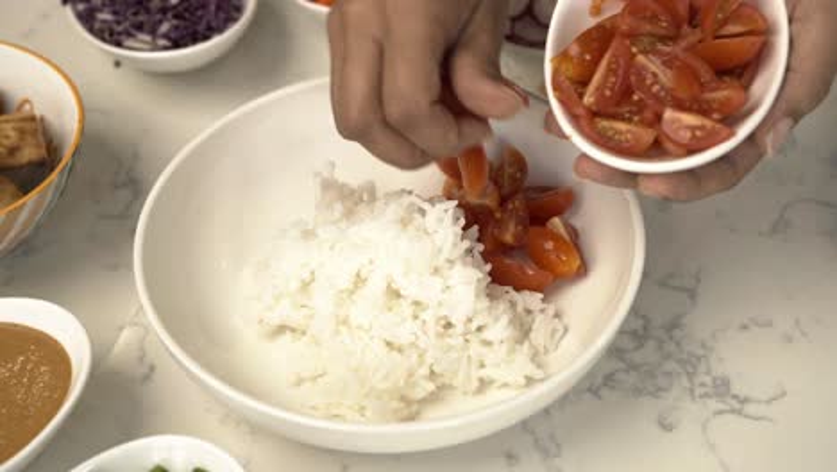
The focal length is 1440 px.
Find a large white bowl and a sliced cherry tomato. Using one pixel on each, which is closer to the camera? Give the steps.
Large white bowl: pixel (281, 192), depth ~ 69.2 cm
Sliced cherry tomato: pixel (610, 77), depth ~ 57.6 cm
Depths: 57.6 < 69.2
Closer: sliced cherry tomato
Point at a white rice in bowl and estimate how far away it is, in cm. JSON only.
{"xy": [392, 308], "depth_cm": 61.3}
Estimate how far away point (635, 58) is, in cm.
57.6
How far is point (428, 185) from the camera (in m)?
0.690
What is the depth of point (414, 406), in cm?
60.0
